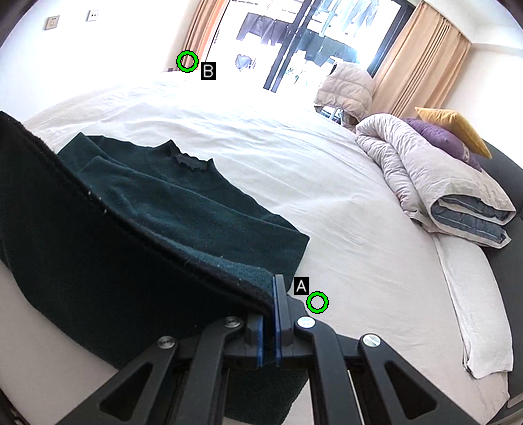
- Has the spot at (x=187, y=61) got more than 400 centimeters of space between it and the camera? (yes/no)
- No.
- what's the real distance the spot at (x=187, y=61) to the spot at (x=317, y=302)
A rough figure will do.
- 259 centimeters.
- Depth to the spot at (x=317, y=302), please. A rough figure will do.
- 28 centimeters.
